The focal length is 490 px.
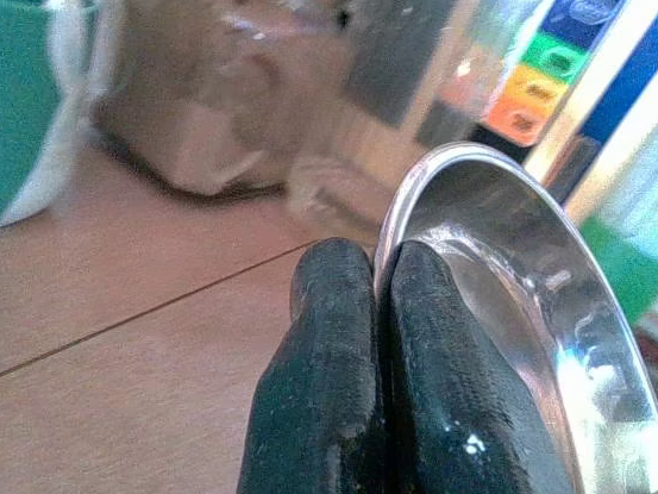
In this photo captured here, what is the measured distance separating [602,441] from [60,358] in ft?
0.671

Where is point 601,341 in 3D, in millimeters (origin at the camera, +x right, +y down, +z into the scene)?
(112, 39, 193)

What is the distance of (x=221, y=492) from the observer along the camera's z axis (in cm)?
15.0

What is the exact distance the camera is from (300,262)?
0.303 ft

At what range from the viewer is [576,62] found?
26.0 cm

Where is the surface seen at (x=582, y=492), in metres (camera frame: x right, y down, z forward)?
(0.095, 0.092, 0.177)

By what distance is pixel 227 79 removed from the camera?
0.232 meters

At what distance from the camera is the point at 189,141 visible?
0.812ft

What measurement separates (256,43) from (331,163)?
0.329ft

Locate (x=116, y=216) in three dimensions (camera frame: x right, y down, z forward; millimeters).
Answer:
(-106, -15, 240)

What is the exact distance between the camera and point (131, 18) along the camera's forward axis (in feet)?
0.786

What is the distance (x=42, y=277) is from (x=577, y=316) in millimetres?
218

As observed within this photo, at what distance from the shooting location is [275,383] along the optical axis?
6.2 centimetres

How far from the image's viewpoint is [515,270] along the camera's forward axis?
0.640 feet

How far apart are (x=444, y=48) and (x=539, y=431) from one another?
0.276m

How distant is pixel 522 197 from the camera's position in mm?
176

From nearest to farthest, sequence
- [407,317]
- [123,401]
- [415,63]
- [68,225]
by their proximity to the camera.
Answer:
1. [407,317]
2. [123,401]
3. [68,225]
4. [415,63]

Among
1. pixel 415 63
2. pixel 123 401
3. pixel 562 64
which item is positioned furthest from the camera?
pixel 415 63

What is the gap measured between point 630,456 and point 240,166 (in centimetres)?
22.3

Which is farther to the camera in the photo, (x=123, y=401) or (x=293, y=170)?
(x=293, y=170)

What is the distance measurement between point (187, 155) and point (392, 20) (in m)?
0.145

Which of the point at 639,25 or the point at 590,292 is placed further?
the point at 639,25

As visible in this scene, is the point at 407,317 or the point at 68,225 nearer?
the point at 407,317
